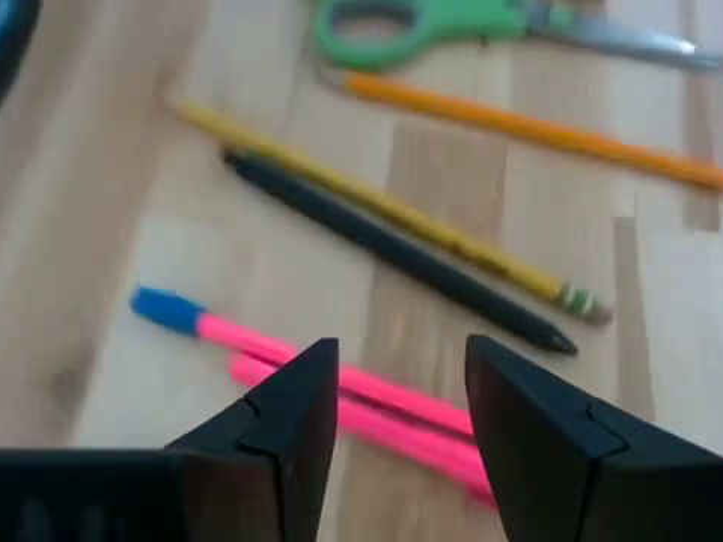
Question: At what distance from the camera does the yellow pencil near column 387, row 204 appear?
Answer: 183mm

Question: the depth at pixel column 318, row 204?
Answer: 179mm

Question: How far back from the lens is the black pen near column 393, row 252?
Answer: 175mm

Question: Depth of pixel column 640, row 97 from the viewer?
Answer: 214mm

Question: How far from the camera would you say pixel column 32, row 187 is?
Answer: 181mm

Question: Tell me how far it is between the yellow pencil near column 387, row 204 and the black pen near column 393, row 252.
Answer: 20mm

